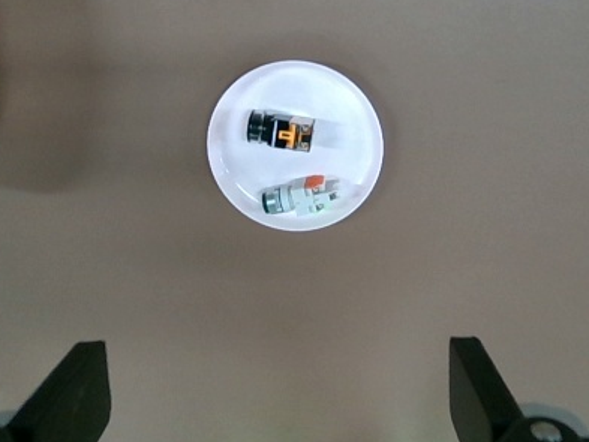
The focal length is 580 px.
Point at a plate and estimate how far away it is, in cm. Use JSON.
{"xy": [345, 152], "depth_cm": 61.3}
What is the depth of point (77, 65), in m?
0.621
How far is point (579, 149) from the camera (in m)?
0.601
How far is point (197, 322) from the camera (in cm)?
68.9
